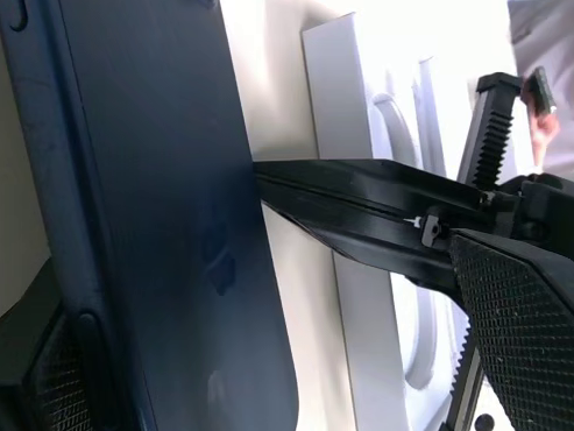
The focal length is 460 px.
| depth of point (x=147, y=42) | 3.3 in |
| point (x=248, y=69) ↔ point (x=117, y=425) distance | 4.5 in |
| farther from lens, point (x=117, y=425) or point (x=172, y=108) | point (x=172, y=108) |
